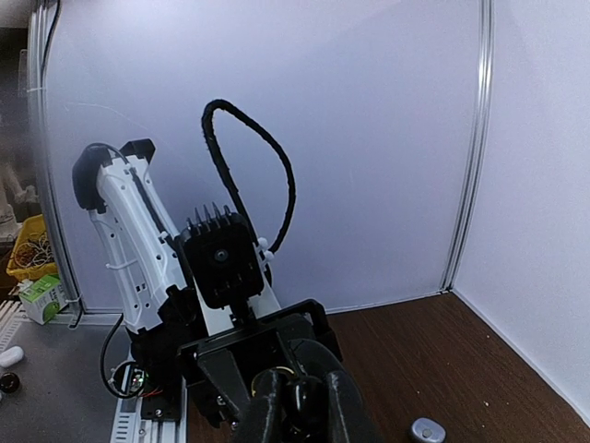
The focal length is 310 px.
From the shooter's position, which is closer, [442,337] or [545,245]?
[545,245]

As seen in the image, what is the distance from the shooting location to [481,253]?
73.4cm

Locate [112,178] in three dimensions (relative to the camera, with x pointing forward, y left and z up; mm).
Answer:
(322, 220, 48)

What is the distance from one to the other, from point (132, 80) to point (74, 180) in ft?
0.838

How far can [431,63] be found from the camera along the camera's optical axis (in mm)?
622

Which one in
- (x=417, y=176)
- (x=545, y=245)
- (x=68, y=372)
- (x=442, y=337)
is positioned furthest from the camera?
(x=417, y=176)

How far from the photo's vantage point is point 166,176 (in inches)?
22.68

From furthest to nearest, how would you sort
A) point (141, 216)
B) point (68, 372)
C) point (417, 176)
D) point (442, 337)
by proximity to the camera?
point (417, 176) → point (442, 337) → point (68, 372) → point (141, 216)

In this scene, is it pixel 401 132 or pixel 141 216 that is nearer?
pixel 141 216

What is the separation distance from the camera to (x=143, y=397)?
0.437m

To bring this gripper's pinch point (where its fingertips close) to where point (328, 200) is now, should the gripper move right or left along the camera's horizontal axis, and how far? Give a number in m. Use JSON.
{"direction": "right", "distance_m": 0.062}

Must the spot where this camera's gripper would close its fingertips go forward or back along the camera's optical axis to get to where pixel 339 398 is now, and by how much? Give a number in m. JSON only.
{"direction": "back", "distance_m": 0.017}

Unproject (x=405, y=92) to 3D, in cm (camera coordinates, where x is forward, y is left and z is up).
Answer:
(63.5, -23.7, 28.4)

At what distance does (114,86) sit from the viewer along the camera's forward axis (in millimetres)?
486

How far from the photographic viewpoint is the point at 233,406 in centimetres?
12.8

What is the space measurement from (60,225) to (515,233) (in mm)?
1035

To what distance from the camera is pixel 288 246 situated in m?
0.697

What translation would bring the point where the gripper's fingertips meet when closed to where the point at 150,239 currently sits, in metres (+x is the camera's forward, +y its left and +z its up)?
(0.224, 0.164, 0.033)

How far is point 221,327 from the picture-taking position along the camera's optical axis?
190mm

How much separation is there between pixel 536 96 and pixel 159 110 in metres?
0.794

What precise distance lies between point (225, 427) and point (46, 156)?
613mm

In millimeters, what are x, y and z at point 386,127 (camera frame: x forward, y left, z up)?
(655, -193, 203)

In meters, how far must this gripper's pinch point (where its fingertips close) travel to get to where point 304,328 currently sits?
0.084

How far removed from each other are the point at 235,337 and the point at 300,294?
0.587 metres

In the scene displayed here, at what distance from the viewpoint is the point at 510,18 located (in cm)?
53.1

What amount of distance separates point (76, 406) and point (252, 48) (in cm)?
73.7
